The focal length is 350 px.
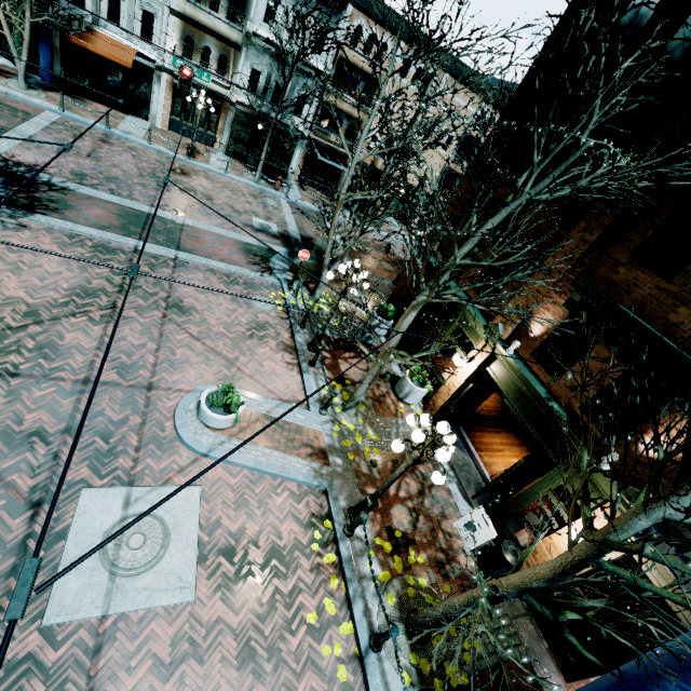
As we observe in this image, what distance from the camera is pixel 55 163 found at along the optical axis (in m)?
14.3

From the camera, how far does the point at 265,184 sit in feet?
77.4

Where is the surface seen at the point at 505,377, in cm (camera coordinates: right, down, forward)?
(460, 91, 991)

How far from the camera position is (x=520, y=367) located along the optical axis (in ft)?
30.0

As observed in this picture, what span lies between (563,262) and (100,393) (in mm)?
11495

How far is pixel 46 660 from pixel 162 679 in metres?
1.57

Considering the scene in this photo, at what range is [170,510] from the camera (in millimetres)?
6754

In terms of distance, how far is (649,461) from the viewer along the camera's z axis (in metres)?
4.46

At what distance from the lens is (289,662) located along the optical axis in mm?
5867

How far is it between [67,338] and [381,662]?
988 centimetres

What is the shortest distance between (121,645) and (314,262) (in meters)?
15.7

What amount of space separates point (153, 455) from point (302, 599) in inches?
166

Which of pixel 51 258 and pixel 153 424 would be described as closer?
pixel 153 424

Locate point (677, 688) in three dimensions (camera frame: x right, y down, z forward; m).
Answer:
(3.90, 4.03, 4.06)

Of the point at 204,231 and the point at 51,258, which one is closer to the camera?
the point at 51,258

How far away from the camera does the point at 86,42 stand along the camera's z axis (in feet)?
60.5

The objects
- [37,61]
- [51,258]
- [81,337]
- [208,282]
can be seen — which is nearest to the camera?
[81,337]

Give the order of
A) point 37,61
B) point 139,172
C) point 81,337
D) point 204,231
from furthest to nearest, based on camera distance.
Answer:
point 37,61 > point 139,172 > point 204,231 > point 81,337

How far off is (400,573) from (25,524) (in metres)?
7.13

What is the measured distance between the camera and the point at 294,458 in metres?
8.68

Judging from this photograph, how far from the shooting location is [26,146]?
14273mm

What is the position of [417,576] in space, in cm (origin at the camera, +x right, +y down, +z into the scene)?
(163, 523, 784)

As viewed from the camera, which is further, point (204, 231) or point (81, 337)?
point (204, 231)
